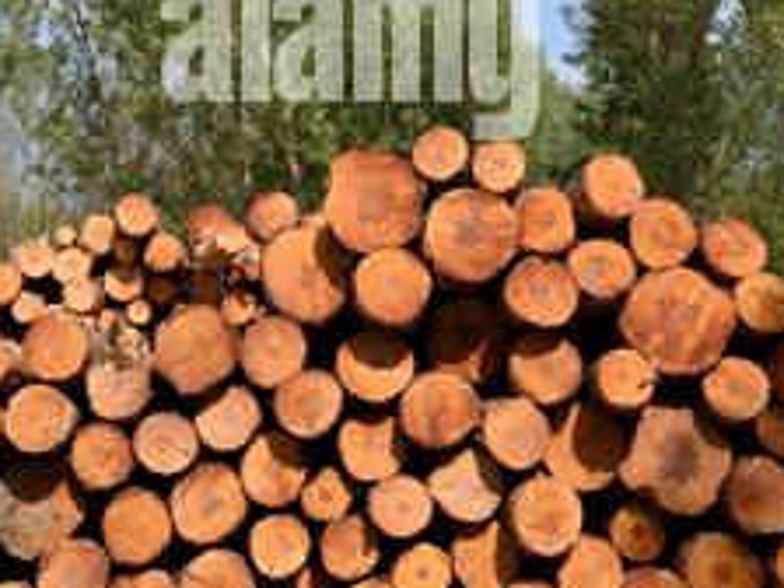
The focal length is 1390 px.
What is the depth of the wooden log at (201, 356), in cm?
378.9
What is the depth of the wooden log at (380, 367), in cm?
371.1
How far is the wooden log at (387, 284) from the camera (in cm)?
369.1
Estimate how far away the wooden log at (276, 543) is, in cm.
363.3
